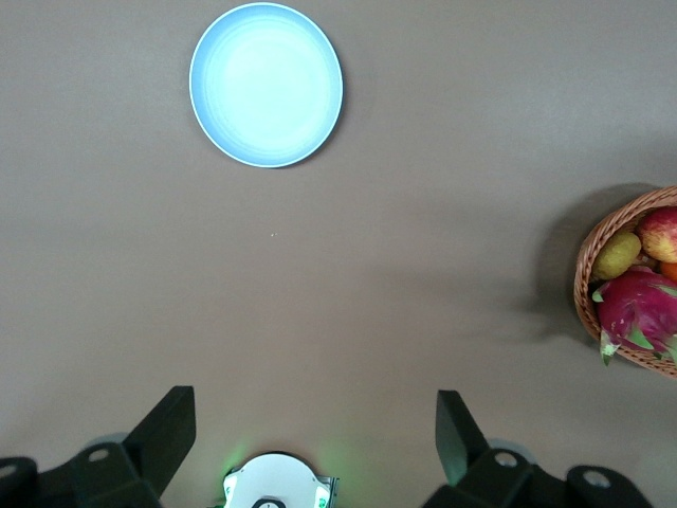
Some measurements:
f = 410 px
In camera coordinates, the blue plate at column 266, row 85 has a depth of 54 centimetres.
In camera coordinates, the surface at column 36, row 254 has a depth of 61 centimetres.
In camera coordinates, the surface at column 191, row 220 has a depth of 60 centimetres.
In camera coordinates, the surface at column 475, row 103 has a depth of 54 centimetres.
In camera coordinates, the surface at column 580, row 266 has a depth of 55 centimetres.
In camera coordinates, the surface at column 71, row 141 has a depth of 57 centimetres.
